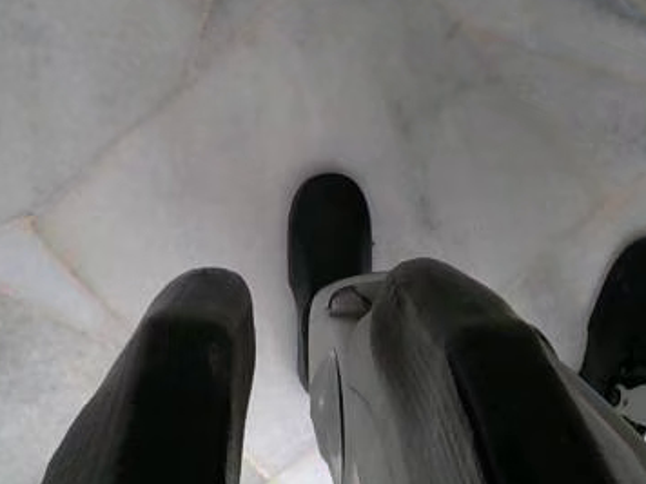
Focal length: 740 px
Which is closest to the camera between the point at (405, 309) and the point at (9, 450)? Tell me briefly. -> Pretty sure it's the point at (405, 309).
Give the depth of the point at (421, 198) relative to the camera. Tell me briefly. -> 66.6 cm or so.
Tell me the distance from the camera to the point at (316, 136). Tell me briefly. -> Maybe 65.4 cm.
